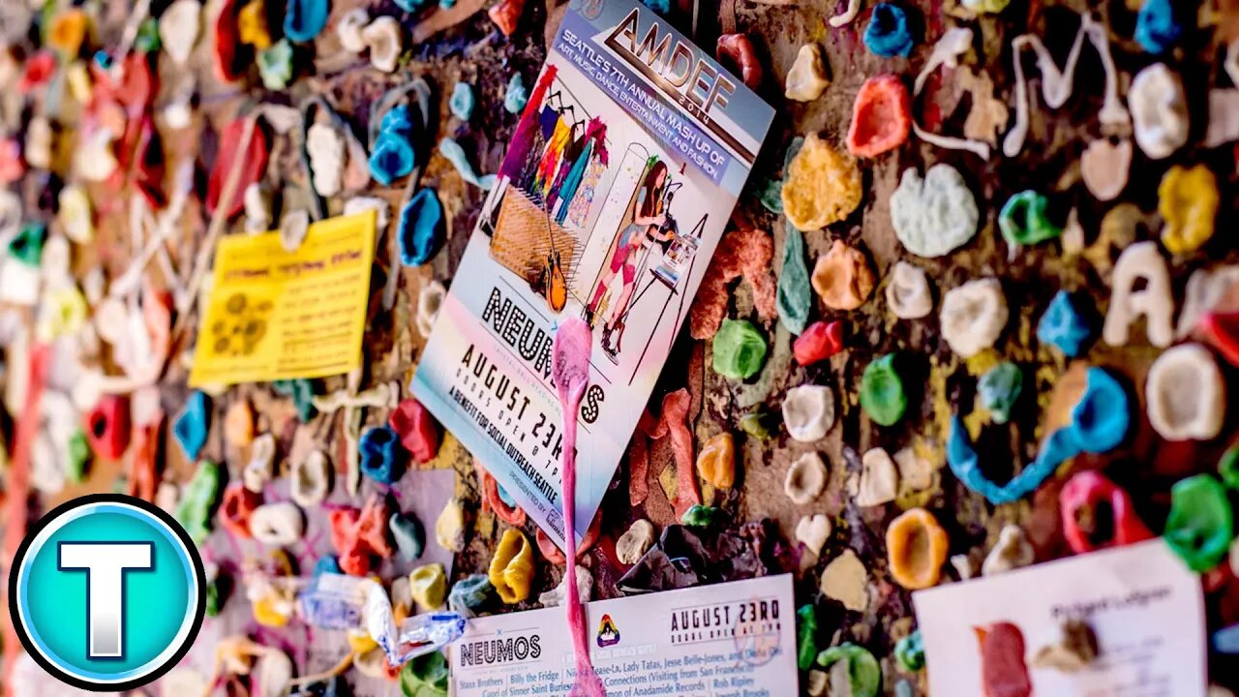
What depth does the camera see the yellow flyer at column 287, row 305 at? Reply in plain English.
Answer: That's 109.9 cm.
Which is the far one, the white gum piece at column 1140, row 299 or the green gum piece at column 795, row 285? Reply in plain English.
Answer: The green gum piece is more distant.
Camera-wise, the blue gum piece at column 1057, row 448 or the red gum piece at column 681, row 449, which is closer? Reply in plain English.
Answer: It's the blue gum piece.
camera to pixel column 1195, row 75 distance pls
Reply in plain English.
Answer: I'd estimate 73.5 cm.
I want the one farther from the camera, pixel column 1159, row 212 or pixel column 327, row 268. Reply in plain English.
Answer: Pixel column 327, row 268 is further away.
